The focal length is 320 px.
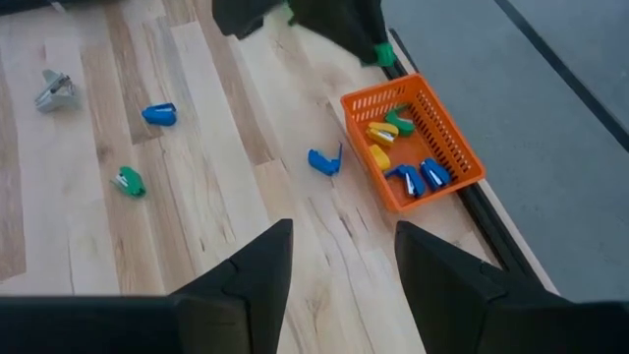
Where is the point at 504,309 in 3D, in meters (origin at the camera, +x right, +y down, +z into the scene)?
(0.033, 0.022, 0.054)

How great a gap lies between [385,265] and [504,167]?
1.278 metres

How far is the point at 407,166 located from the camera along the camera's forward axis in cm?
38.9

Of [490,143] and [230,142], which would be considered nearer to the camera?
[230,142]

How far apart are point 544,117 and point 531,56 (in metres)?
0.379

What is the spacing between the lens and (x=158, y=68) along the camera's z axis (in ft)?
1.490

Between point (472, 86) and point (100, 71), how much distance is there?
157.2cm

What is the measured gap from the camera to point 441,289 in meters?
0.074

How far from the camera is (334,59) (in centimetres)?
47.4

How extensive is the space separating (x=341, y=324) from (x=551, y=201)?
1392mm

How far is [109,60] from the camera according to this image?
0.456m

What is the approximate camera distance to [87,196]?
377 mm

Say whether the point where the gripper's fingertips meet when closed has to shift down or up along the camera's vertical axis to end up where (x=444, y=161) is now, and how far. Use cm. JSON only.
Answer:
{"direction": "up", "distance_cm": 3.9}

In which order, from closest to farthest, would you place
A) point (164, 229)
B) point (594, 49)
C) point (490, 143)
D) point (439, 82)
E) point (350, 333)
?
point (350, 333) < point (164, 229) < point (490, 143) < point (439, 82) < point (594, 49)

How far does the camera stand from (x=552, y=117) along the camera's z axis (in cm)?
150.3

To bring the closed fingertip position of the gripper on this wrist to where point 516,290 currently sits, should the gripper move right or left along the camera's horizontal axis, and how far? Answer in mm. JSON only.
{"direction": "right", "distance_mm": 28}

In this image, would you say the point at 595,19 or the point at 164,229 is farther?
the point at 595,19

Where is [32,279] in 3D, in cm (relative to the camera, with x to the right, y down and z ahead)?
(-30.1, 10.8, 33.8)

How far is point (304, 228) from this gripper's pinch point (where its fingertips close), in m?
0.268

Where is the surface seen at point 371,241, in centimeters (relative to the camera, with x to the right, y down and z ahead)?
(6.6, 7.3, 37.1)

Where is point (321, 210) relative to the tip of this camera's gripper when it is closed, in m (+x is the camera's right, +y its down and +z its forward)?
(-0.002, 0.020, 0.273)

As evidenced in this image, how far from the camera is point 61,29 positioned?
47.4 centimetres

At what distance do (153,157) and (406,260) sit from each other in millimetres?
385

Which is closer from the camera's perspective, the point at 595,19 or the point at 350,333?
the point at 350,333

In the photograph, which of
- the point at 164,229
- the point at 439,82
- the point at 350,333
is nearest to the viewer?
the point at 350,333

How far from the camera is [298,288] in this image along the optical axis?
347 millimetres

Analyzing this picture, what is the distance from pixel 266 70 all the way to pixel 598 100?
183.1cm
